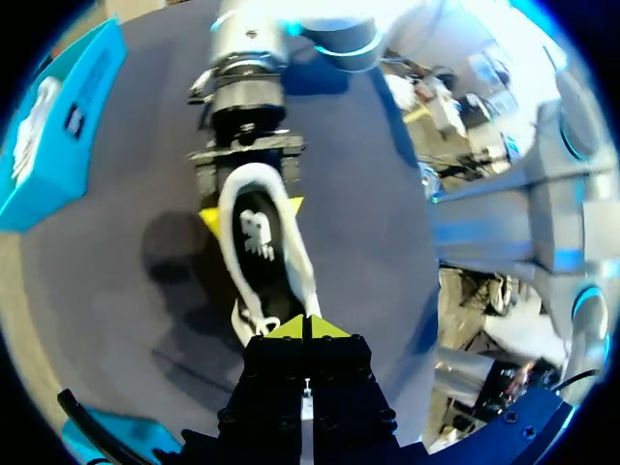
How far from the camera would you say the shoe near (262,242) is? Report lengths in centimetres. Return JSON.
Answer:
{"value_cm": 22.8}
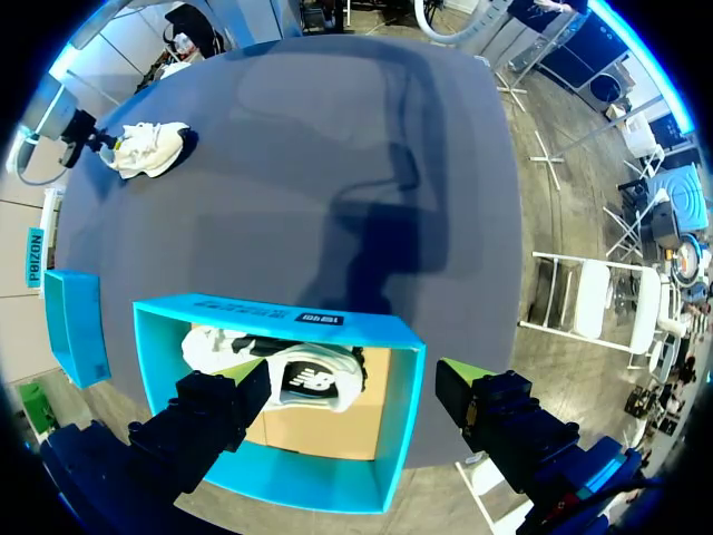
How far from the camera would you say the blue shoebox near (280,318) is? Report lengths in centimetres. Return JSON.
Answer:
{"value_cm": 26.5}
